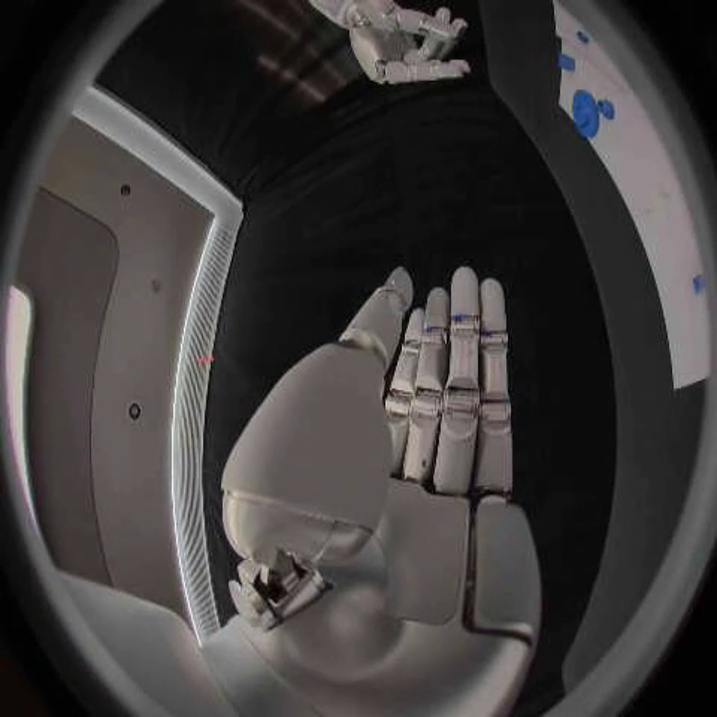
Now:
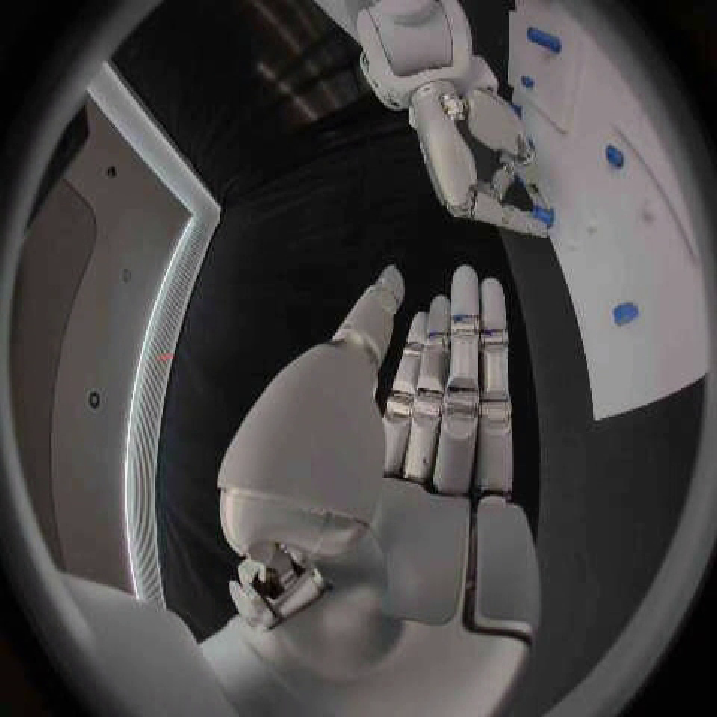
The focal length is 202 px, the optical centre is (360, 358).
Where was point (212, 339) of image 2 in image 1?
[250, 333]
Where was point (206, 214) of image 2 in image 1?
[229, 212]
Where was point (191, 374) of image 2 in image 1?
[232, 370]
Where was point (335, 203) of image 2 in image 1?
[362, 178]
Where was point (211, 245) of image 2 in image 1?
[237, 242]
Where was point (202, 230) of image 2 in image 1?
[227, 229]
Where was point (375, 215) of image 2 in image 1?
[407, 184]
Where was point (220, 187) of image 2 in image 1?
[239, 183]
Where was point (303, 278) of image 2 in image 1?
[339, 258]
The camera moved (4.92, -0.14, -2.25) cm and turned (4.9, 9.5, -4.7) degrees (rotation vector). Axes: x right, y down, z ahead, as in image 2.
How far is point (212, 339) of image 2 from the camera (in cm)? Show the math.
In image 1: (250, 333)
Lens distortion: too large to triangulate
Depth by eye ≈ 85.9 cm
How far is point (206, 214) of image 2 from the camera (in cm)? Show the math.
In image 1: (229, 212)
Lens distortion: too large to triangulate
Depth by eye ≈ 112.1 cm
